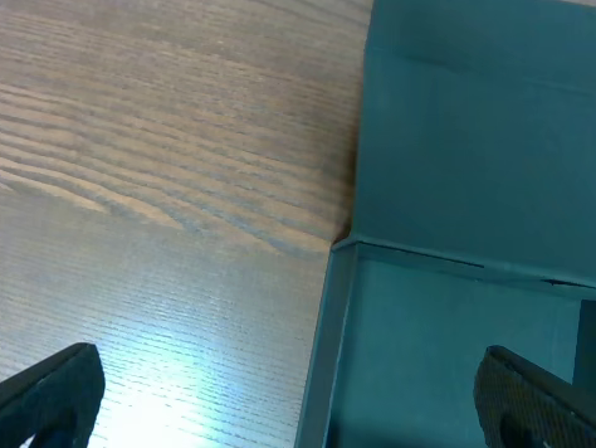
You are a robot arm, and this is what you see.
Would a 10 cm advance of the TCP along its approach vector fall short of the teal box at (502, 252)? yes
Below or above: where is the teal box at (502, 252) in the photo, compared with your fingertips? above
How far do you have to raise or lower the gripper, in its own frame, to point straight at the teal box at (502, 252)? 4.9 cm down
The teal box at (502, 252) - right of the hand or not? yes
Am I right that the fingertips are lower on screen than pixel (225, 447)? no
